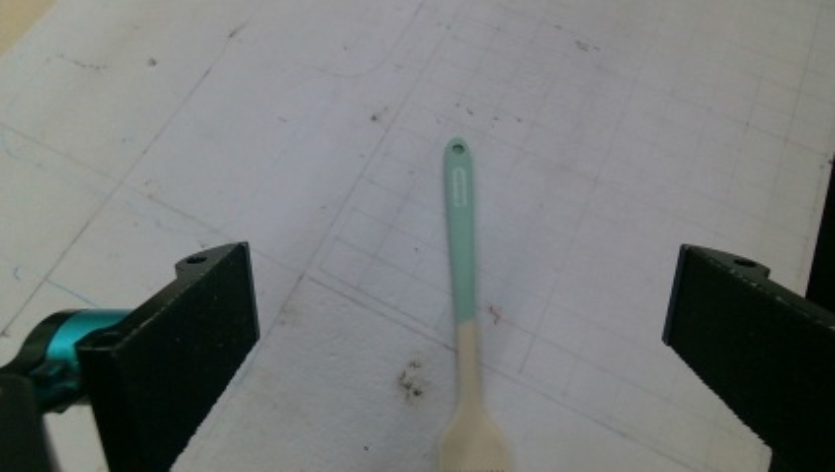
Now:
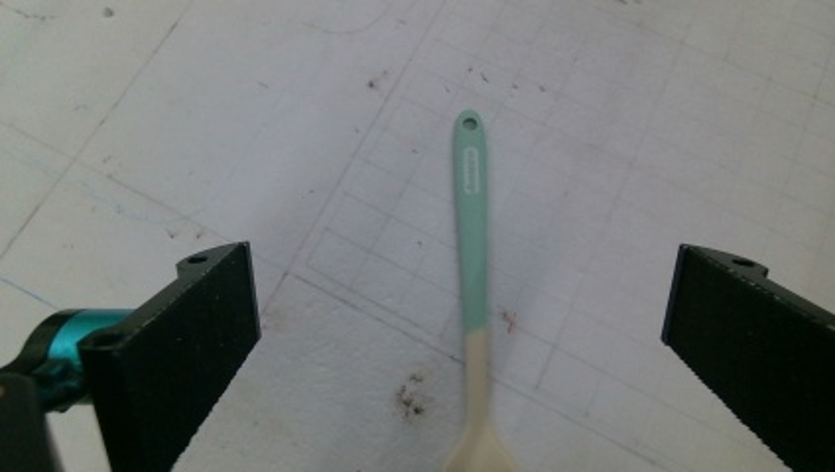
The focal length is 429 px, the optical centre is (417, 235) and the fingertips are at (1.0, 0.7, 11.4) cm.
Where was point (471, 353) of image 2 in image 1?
[462, 342]
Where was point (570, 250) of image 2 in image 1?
[546, 253]
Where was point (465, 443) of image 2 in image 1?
[459, 421]
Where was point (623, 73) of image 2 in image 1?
[586, 106]
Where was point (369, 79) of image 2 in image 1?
[372, 114]
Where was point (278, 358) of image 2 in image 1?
[294, 349]
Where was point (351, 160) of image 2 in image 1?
[357, 180]
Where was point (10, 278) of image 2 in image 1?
[63, 283]
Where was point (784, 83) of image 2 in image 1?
[721, 113]
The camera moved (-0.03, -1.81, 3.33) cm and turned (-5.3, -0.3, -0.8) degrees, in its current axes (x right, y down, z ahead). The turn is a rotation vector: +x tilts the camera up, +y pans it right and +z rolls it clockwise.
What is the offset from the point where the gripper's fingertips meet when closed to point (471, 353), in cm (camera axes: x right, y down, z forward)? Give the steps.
Match in image 1: (462, 342)
Lens distortion: small
With the camera's turn undone = (462, 342) rotated by (5.3, 0.3, 0.8) degrees = (462, 301)
Parallax in y = 301 - 353 = -52 px
Pixels from centre = 301 - 235 = 66 px
Depth = (focal length · move down - pixels from centre · move ahead) / parallax = (429 · (-1.81) - 66 · 3.33) / (-52) = (-776.49 - 219.78) / (-52) = -996.27 / (-52) = 19.2 cm
Right of the camera = (x - centre x) · depth / focal length = (471 - 417) · 19.2 / 429 = 2.4 cm
Down from the camera = (y - centre y) · depth / focal length = (353 - 235) · 19.2 / 429 = 5.3 cm
From the fingertips = (right, down, depth) - fingertips = (2.4, 5.3, 19.2) - (1.0, 0.7, 11.4) = (1.4, 4.6, 7.8) cm
Is that point where the fingertips would close? no
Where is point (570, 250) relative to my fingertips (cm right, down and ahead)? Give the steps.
Match in image 1: (546, 253)
Lens distortion: small
With the camera's turn undone = (546, 253) rotated by (5.3, 0.3, 0.8) degrees = (548, 215)
Parallax in y = 215 - 250 = -35 px
Pixels from centre = 215 - 235 = -20 px
Depth = (focal length · move down - pixels from centre · move ahead) / parallax = (429 · (-1.81) - (-20) · 3.33) / (-35) = (-776.49 - (-66.6)) / (-35) = -709.89 / (-35) = 20.3 cm
Right of the camera = (x - centre x) · depth / focal length = (570 - 417) · 20.3 / 429 = 7.2 cm
Down from the camera = (y - centre y) · depth / focal length = (250 - 235) · 20.3 / 429 = 0.7 cm
From the fingertips = (right, down, depth) - fingertips = (7.2, 0.7, 20.3) - (1.0, 0.7, 11.4) = (6.2, 0.0, 8.9) cm
Is that point where the fingertips would close? no
